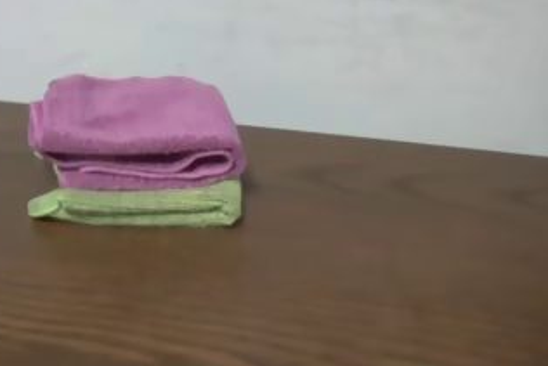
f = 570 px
the purple cloth seen at 132,134 z-depth (centimetres): 43
object width the purple cloth seen at 132,134 (centimetres): 15
3D dist the purple cloth seen at 132,134 to the lime-green cloth seen at 202,205 (centimetres): 7
